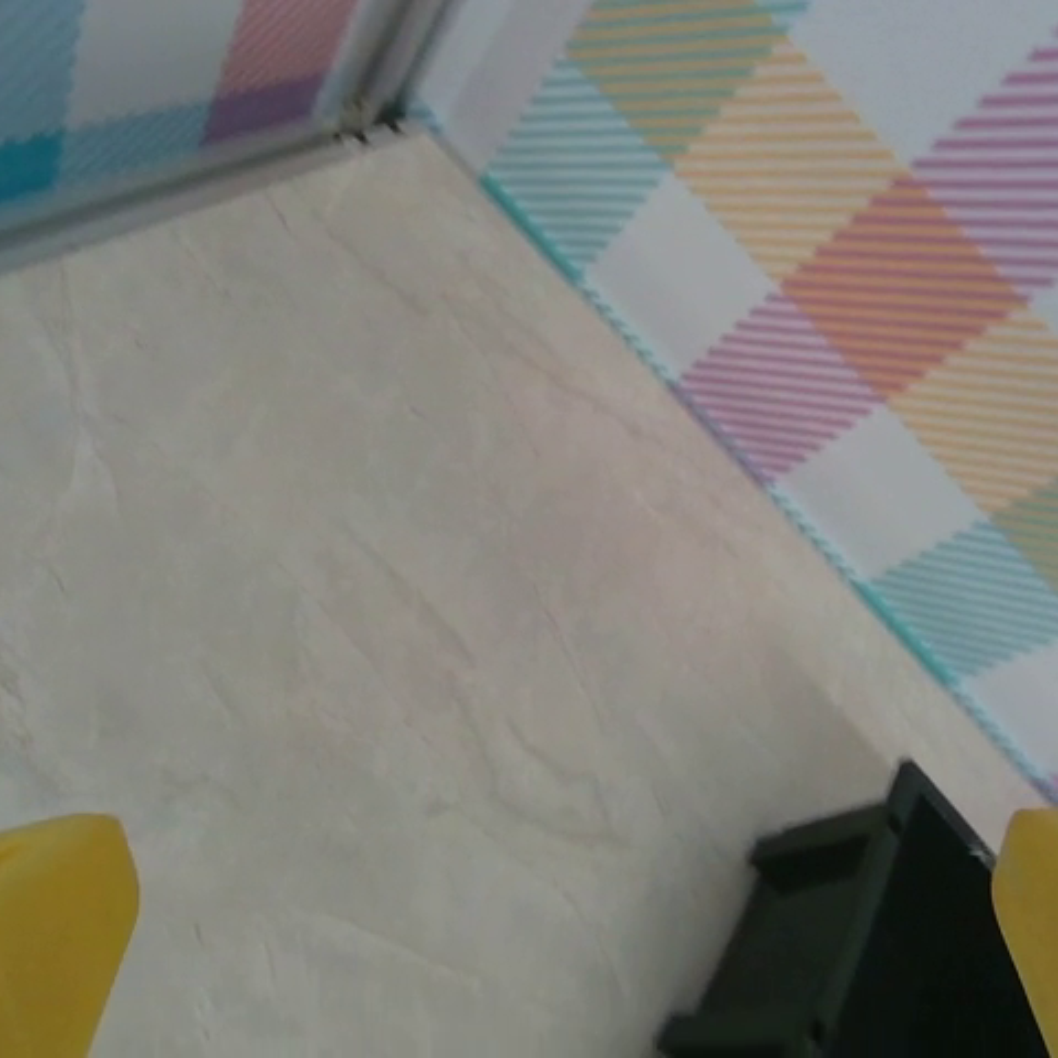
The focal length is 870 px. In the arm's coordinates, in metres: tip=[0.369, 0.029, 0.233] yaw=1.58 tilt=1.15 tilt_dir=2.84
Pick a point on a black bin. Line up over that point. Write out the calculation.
Black bin: pixel (856, 937)
Spot straight below the gripper: (130, 1021)
Error right in the image ≈ 0.208 m
Error up in the image ≈ 0.027 m
Image right, in the arm's axes = (cos(yaw), sin(yaw)) = (cos(1.58), sin(1.58)) = (-0.009, 1.000)
Image up, in the arm's axes = (-sin(yaw), cos(yaw)) = (-1.000, -0.009)
Move = error right · image right + error up · image up = 0.208 · (-0.009, 1.000) + 0.027 · (-1.000, -0.009) = (-0.029, 0.208) m
Goal = tip + move = (0.369, 0.029) + (-0.029, 0.208) = (0.340, 0.237) m
Length of the move = √((-0.029)² + 0.208²) = 0.210 m
Lined up before the move (within 0.02 m)? 0.210 ≥ 0.02, so no
